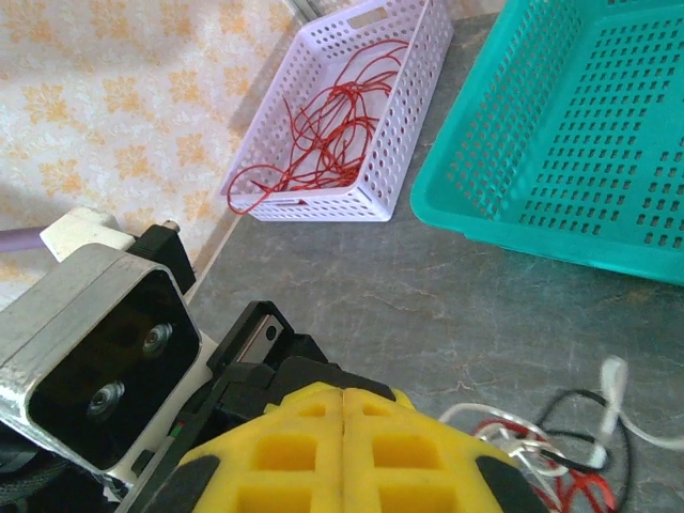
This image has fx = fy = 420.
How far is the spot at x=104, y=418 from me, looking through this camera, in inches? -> approx. 3.9 in
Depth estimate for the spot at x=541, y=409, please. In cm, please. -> approx. 31.0 cm
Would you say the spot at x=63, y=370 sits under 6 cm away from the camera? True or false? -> false
